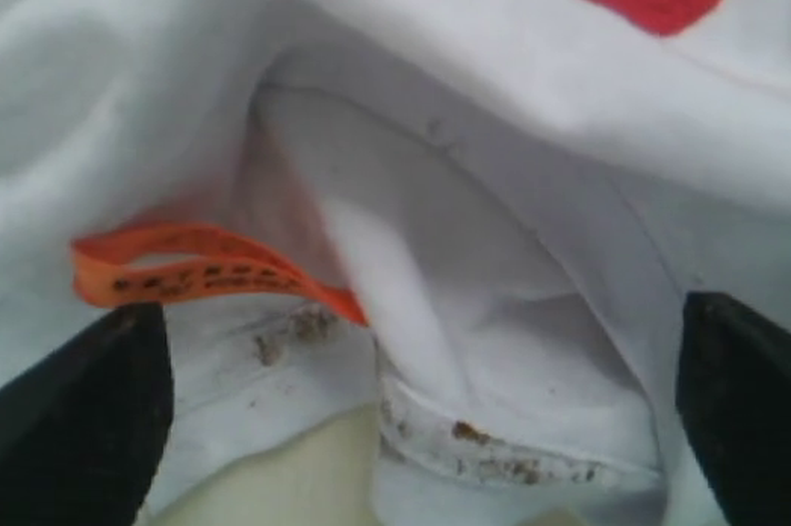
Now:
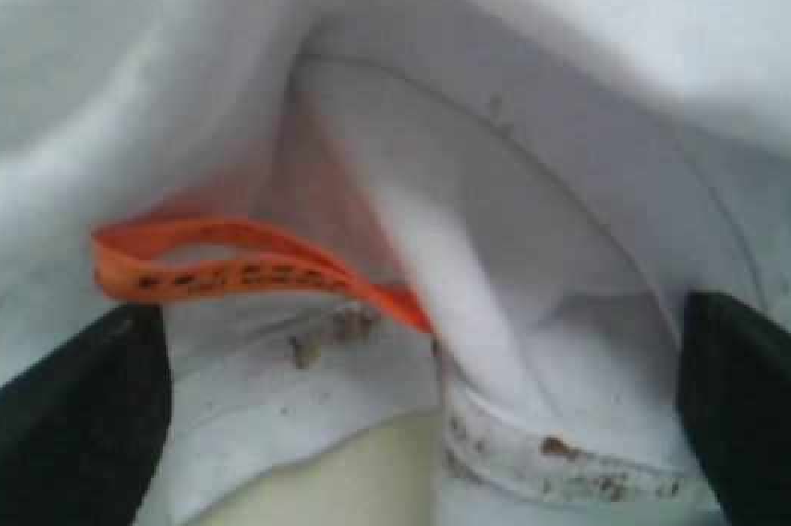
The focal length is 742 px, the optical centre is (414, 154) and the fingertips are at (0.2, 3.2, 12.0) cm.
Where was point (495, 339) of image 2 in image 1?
[423, 334]
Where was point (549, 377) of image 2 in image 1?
[476, 370]
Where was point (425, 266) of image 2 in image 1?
[363, 269]
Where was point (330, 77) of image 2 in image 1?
[287, 105]
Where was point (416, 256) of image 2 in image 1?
[356, 260]
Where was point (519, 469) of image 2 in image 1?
[434, 449]
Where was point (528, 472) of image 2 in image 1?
[442, 453]
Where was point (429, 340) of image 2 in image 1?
[371, 337]
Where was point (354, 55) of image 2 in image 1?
[308, 85]
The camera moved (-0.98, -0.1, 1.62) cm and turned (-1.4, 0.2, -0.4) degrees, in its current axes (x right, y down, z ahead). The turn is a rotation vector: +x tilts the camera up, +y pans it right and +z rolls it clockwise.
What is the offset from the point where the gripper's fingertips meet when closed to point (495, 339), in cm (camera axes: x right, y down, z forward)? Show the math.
Same point in image 1: (423, 334)
Lens distortion: small
With the camera's turn undone = (423, 334) rotated by (1.4, -0.2, 0.4) degrees = (419, 315)
Disparity in x = 419 - 495 = -76 px
Pixels from centre = 419 - 414 = 5 px
Depth = (focal length * move right - pixels from centre * move ahead) / disparity = (742 * (-0.98) - 5 * 1.62) / (-76) = (-727.16 - 8.1) / (-76) = -735.26 / (-76) = 9.7 cm
Right of the camera = (x - centre x) * depth / focal length = (495 - 414) * 9.7 / 742 = 1.1 cm
Down from the camera = (y - centre y) * depth / focal length = (339 - 154) * 9.7 / 742 = 2.4 cm
Offset = (right, down, depth) - fingertips = (1.1, 2.4, 9.7) - (0.2, 3.2, 12.0) = (0.9, -0.8, -2.3) cm
Between the fingers? maybe
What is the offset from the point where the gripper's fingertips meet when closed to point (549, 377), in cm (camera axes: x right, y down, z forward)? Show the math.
Same point in image 1: (476, 370)
Lens distortion: small
With the camera's turn undone = (476, 370) rotated by (1.4, -0.2, 0.4) degrees = (472, 351)
Disparity in x = 472 - 549 = -77 px
Pixels from centre = 472 - 414 = 58 px
Depth = (focal length * move right - pixels from centre * move ahead) / disparity = (742 * (-0.98) - 58 * 1.62) / (-77) = (-727.16 - 93.96) / (-77) = -821.12 / (-77) = 10.7 cm
Right of the camera = (x - centre x) * depth / focal length = (549 - 414) * 10.7 / 742 = 1.9 cm
Down from the camera = (y - centre y) * depth / focal length = (377 - 154) * 10.7 / 742 = 3.2 cm
Offset = (right, down, depth) - fingertips = (1.9, 3.2, 10.7) - (0.2, 3.2, 12.0) = (1.7, 0.0, -1.3) cm
Between the fingers? yes
